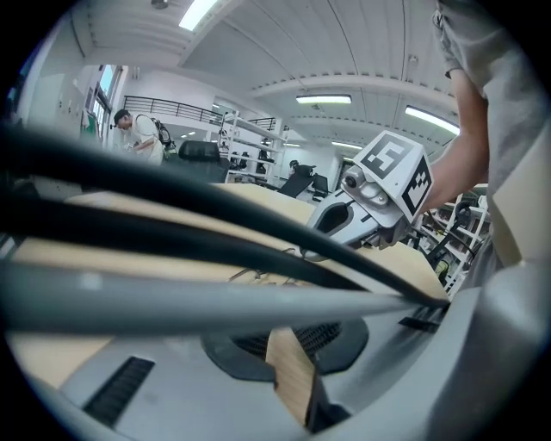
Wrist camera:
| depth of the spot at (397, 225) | 11.5 cm |
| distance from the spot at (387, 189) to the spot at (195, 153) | 127.8 cm |
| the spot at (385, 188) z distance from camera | 10.3 cm |
